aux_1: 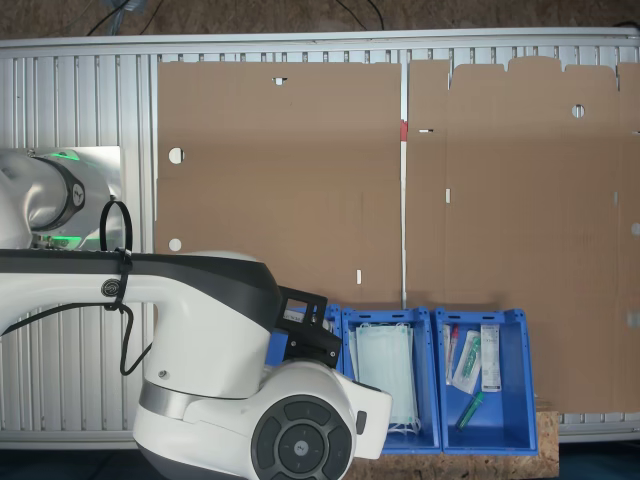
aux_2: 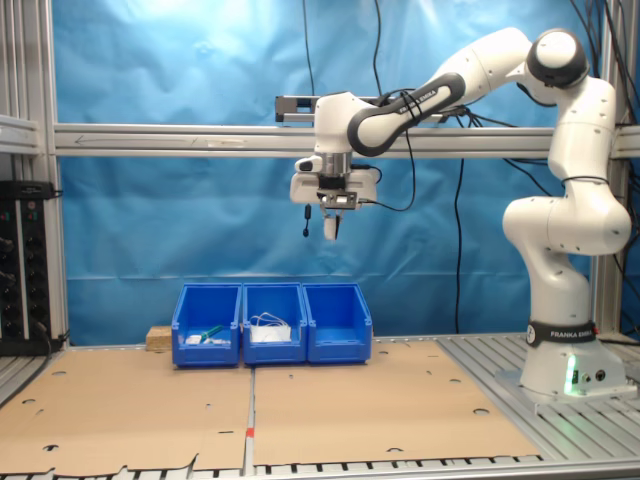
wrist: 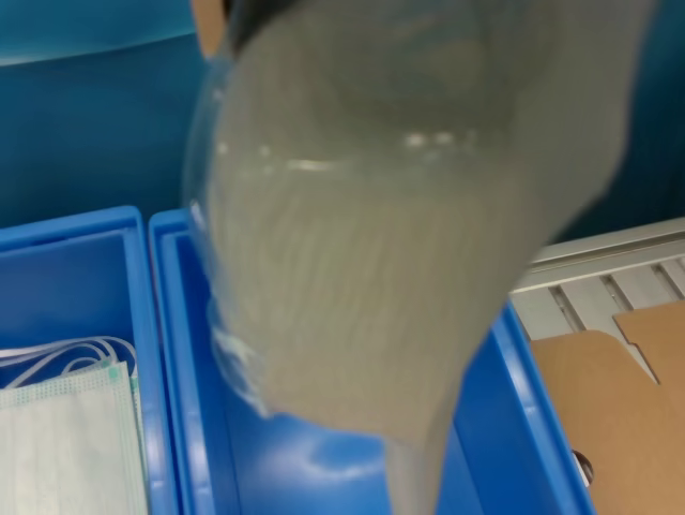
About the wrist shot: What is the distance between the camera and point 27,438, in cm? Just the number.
36.3
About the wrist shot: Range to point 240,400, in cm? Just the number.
39.8
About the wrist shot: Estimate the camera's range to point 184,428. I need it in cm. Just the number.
26.9
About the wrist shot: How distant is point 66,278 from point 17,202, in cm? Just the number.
18.1
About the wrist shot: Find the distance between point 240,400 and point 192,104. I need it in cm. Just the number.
20.4
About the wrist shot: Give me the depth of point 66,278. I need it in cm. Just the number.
32.7
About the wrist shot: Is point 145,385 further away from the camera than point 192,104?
no
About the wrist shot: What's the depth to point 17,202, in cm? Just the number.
47.3
